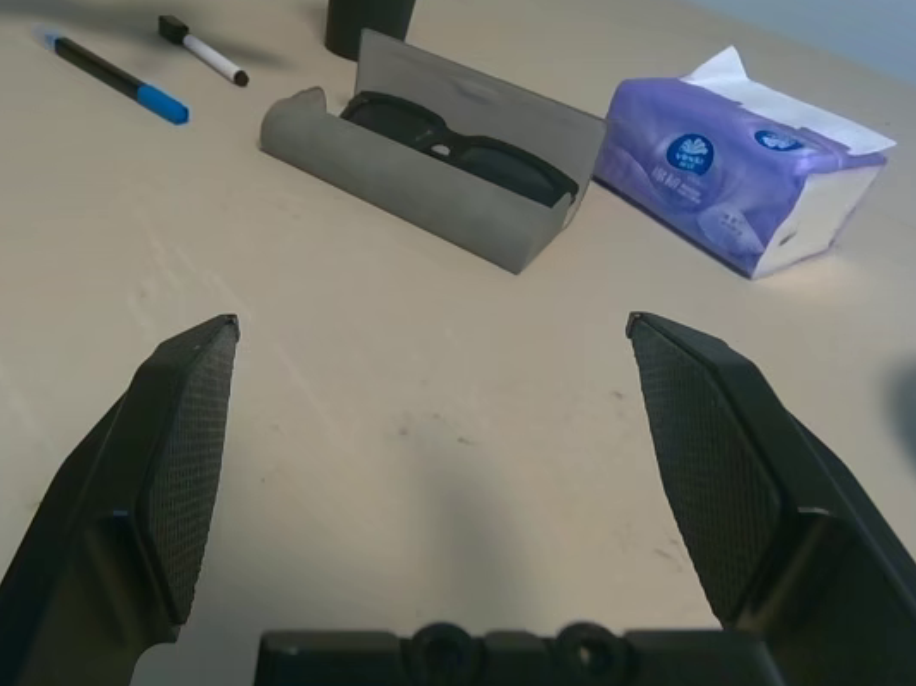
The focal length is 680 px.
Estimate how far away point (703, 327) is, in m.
0.314
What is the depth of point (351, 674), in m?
0.061
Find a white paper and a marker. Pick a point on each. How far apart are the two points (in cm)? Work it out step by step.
White paper: at (722, 74), depth ≈ 41.5 cm
Marker: at (160, 104), depth ≈ 37.9 cm
Gap in the image plane ≈ 33.7 cm
Depth gap = 41.5 - 37.9 = 3.6 cm
Straight-line distance = √(gap in the image plane² + depth gap²) = √(33.7² + 3.6²) = 33.9 cm
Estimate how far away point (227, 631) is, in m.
0.166
